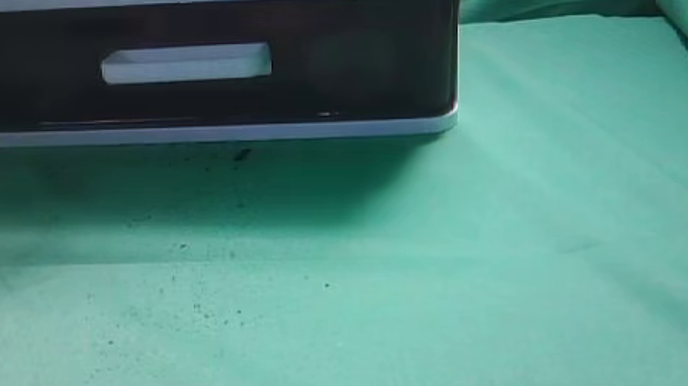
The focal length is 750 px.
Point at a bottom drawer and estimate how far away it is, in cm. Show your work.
Pixel: (203, 66)
Edge pixels: (204, 4), (211, 139)
Size in pixels = √((211 − 204)² + (139 − 4)²) = 135 px
Physical size ≈ 8.7 cm
Distance = focal length × physical size ÷ size in pixels = 750 × 8.7 ÷ 135 = 48.3 cm
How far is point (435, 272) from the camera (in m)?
0.373
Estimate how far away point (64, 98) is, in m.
0.499
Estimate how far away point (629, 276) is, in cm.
35.7
